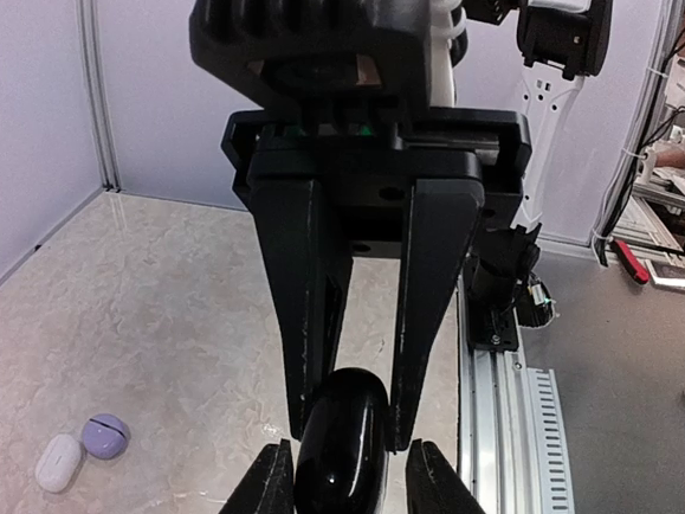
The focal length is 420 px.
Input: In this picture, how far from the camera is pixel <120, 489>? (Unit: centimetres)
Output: 32.5cm
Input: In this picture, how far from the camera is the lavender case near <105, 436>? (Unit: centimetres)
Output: 34.9cm
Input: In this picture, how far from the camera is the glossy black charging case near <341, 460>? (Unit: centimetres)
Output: 8.9cm
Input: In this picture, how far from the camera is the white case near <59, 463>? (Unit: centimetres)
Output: 31.3cm
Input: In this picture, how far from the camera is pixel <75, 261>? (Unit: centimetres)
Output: 58.9cm
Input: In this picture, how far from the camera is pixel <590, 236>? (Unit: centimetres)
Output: 71.0cm
